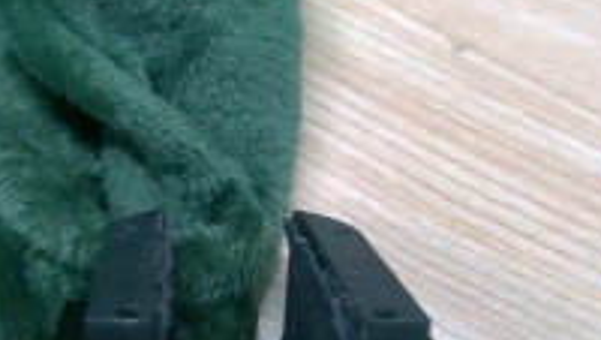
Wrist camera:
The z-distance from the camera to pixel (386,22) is 14.5 centimeters.
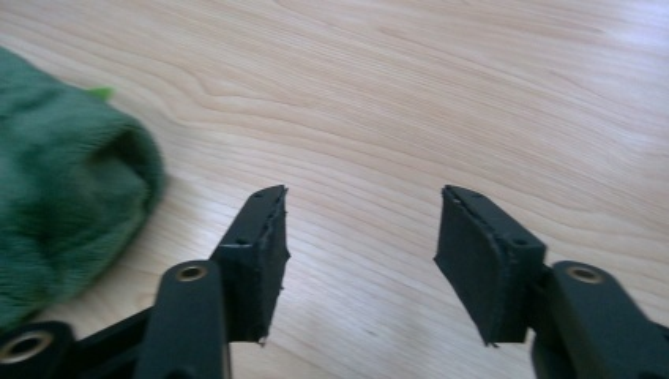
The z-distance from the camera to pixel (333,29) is 24.7 centimeters.
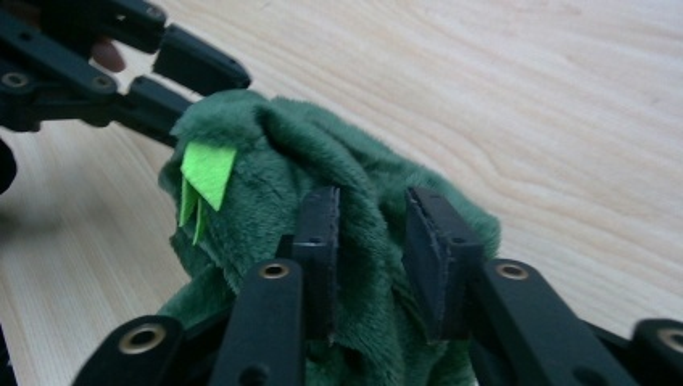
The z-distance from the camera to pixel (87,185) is 25.1 centimeters.
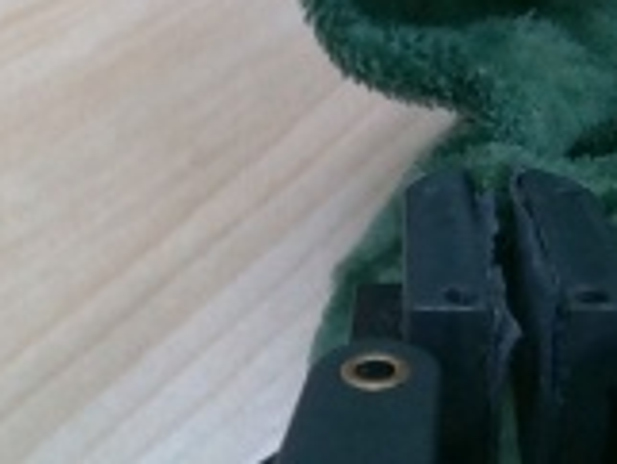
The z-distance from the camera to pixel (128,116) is 23.0 centimeters.
